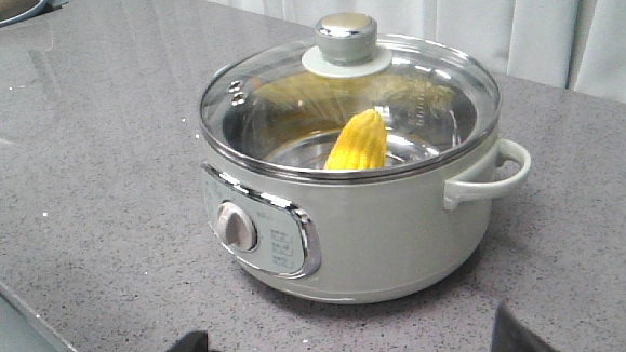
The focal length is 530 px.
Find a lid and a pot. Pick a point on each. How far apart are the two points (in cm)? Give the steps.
Lid: at (340, 76), depth ≈ 38.9 cm
Pot: at (349, 237), depth ≈ 36.4 cm
Difference across the image ≈ 11.7 cm
Depth difference = 38.9 - 36.4 = 2.5 cm
Distance = √(difference across the image² + depth difference²) = √(11.7² + 2.5²) = 12.0 cm
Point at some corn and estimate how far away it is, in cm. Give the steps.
Position in the image: (359, 148)
Edges: (337, 139), (386, 139)
Span in the image = 386 - 337 = 49 px
True span ≈ 4.4 cm
Distance = focal length · true span / span in the image = 530 · 4.4 / 49 = 47.6 cm
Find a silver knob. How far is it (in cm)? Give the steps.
Position in the image: (344, 35)
Edges: (316, 38), (375, 38)
Span in the image = 375 - 316 = 59 px
True span ≈ 4.4 cm
Distance = focal length · true span / span in the image = 530 · 4.4 / 59 = 39.5 cm
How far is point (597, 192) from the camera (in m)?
0.54
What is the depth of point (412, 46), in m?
0.49
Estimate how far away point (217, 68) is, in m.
0.82
